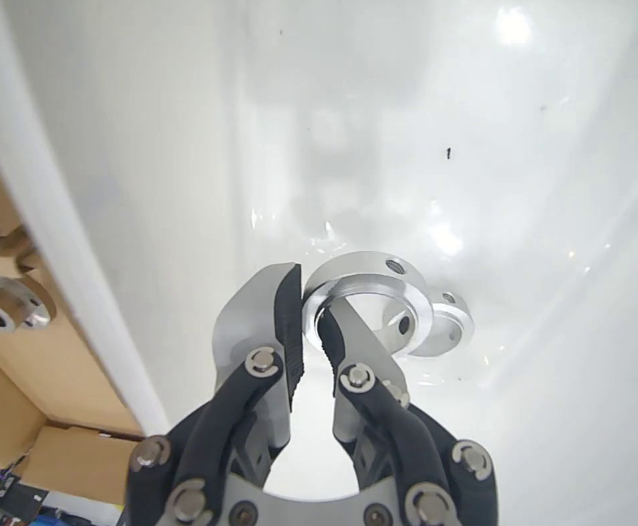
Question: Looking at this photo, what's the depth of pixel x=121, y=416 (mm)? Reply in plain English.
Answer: Looking through the camera, pixel x=121, y=416 is about 301 mm away.

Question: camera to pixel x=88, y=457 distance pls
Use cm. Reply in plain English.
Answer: Pixel x=88, y=457 appears at a camera distance of 30.8 cm.

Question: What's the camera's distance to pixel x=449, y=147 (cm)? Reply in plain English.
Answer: Seen from the camera, pixel x=449, y=147 lies at a depth of 13.3 cm.

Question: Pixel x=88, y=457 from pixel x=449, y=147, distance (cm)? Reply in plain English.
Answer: The 3D distance between pixel x=88, y=457 and pixel x=449, y=147 comes to 43.6 cm.

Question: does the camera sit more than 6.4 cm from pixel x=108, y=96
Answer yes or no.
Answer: yes

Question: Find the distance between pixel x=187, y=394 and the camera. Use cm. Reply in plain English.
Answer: In camera coordinates, pixel x=187, y=394 has a depth of 24.1 cm.

